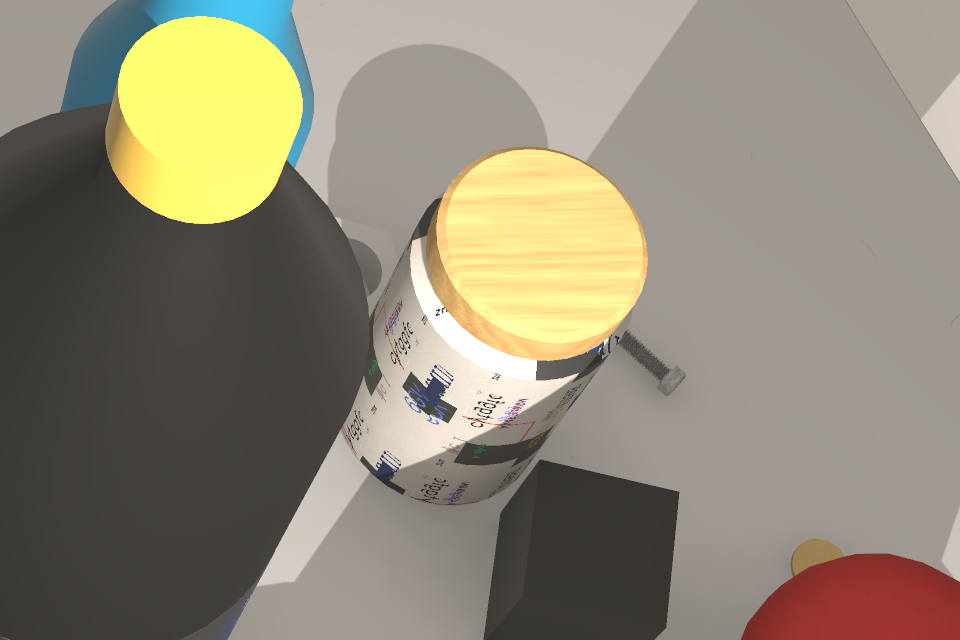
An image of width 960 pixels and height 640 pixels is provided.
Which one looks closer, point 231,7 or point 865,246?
point 231,7

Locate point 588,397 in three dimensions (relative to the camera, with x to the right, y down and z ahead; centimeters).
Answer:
(3.3, 2.4, 74.8)

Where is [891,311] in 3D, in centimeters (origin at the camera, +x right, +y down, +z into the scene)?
(13.3, -0.3, 79.1)

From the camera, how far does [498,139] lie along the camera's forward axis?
2.559 ft

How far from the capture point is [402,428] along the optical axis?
681mm

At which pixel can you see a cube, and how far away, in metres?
(582, 558), 0.678 metres

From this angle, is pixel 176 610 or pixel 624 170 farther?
pixel 624 170

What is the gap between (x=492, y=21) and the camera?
79.9 cm

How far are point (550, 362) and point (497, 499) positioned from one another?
3.93 inches

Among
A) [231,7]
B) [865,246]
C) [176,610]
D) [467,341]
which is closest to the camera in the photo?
[176,610]

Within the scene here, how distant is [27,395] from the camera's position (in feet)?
1.416

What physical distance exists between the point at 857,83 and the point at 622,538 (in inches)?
8.64

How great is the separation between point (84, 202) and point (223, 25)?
3.9cm

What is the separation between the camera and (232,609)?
0.527 metres

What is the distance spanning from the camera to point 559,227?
63.4cm

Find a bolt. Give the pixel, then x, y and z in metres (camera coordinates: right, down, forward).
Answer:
(653, 364), at (0.053, 0.014, 0.752)

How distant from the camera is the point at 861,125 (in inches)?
32.30

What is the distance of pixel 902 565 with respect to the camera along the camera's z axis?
67.8cm

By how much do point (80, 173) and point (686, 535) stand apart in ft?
1.173
